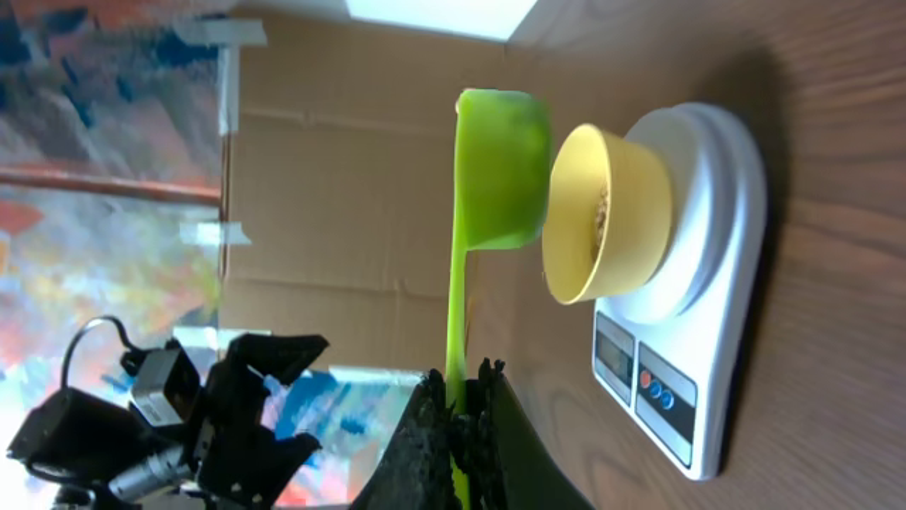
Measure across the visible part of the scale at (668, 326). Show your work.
Physical size: about 21.4 cm
Edges: (649, 435), (709, 106)
Size in the image = sqrt((709 - 649)^2 + (435 - 106)^2) = 334 px
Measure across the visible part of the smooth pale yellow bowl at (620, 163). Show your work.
Physical size: about 9.6 cm
Edges: (596, 297), (621, 137)
Size in the image = sqrt((621 - 596)^2 + (297 - 137)^2) = 162 px
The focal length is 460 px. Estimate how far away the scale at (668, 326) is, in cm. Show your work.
Distance = focal length * physical size / size in the image = 460 * 21.4 / 334 = 29.5 cm
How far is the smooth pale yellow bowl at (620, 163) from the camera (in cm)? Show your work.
Distance = focal length * physical size / size in the image = 460 * 9.6 / 162 = 27.3 cm
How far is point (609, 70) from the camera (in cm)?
46.6
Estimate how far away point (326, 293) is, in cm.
109.8
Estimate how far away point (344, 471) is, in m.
1.192
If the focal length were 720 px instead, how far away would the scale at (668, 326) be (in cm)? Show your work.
Distance = focal length * physical size / size in the image = 720 * 21.4 / 334 = 46.1 cm
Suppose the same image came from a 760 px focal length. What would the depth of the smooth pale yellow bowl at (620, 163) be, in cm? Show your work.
Distance = focal length * physical size / size in the image = 760 * 9.6 / 162 = 45.0 cm
